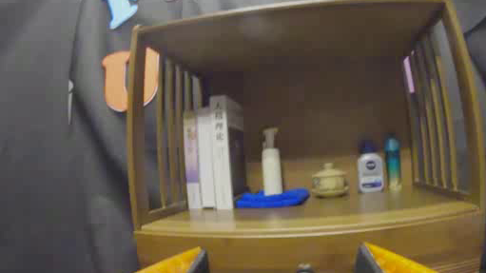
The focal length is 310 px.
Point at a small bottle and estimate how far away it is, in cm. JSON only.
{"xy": [271, 161], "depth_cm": 71.2}
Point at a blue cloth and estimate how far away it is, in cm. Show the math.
Position in the image: (293, 197)
Edge pixels: (235, 202), (308, 196)
Size in pixels = √((308 - 235)² + (202 - 196)²) = 73 px
True size ≈ 15.4 cm
Depth = focal length · true size / size in pixels = 310 · 15.4 / 73 = 65.4 cm
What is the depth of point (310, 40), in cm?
59.2
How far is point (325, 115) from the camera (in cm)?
76.1
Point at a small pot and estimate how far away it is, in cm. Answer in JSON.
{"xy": [331, 185], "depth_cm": 66.6}
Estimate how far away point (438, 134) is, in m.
0.531
